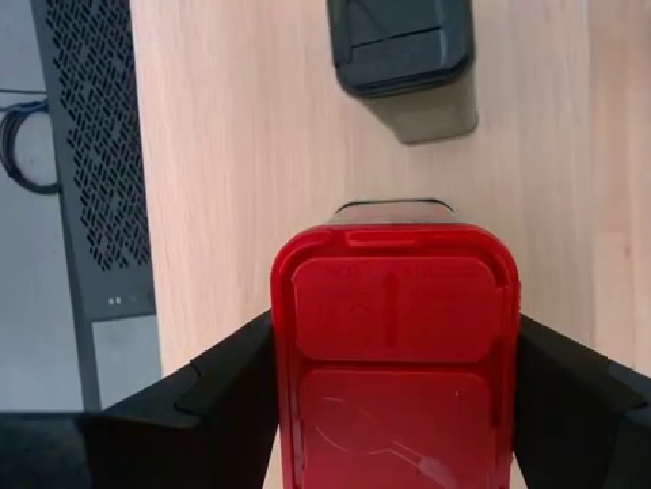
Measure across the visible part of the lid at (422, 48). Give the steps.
Physical span: about 3.0 cm
Edges: (332, 48), (472, 48)
Span in the image = 472 - 332 = 140 px
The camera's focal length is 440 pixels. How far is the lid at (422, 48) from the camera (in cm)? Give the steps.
Distance = focal length * physical span / span in the image = 440 * 3.0 / 140 = 9.4 cm
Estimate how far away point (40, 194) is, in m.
1.326
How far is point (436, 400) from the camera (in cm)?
8.3
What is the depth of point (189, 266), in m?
0.210
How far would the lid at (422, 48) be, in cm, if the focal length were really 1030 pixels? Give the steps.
Distance = focal length * physical span / span in the image = 1030 * 3.0 / 140 = 22.1 cm
